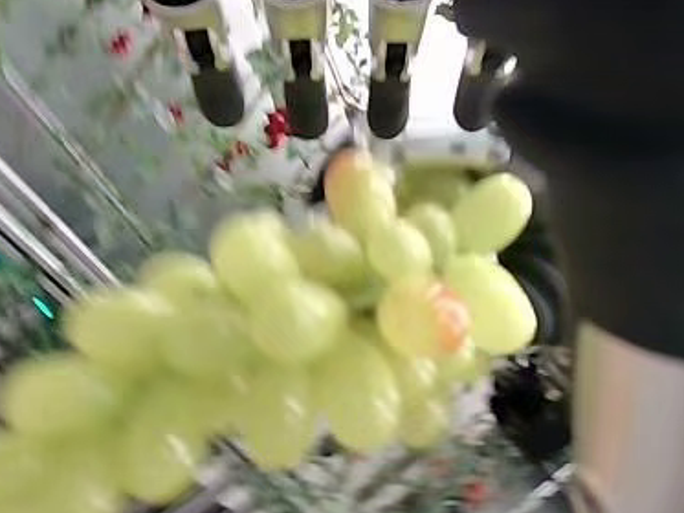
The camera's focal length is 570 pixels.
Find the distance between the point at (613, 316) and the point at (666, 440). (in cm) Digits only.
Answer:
3.1
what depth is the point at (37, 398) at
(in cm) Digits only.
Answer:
13.8
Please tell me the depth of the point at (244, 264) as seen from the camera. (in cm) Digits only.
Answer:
14.3
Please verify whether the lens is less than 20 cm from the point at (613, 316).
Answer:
yes
